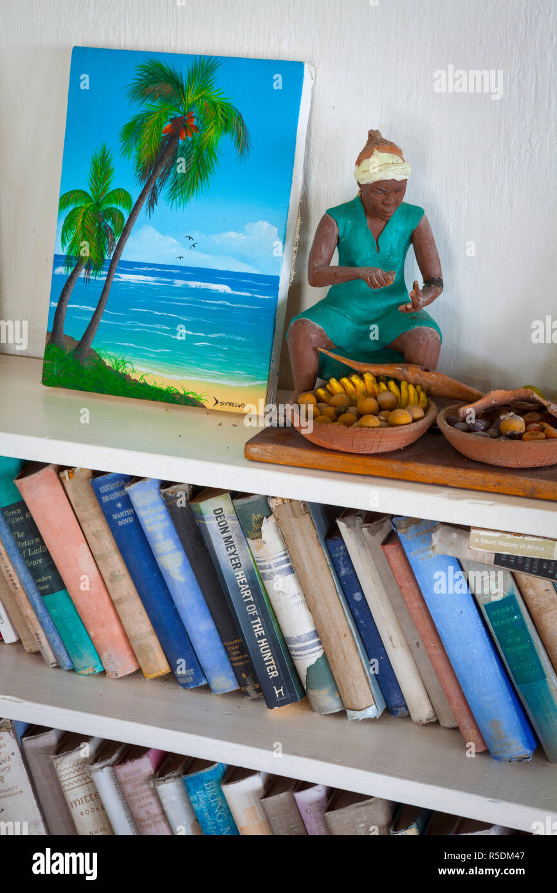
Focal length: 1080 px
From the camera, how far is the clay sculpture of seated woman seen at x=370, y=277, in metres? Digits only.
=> 0.839
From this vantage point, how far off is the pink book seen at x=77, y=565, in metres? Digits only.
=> 0.954
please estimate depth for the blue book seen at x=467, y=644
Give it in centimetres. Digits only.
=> 86.6
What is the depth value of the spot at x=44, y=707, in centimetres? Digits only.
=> 96.4
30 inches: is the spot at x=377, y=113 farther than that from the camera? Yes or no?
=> yes
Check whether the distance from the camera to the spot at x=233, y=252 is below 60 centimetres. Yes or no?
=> no
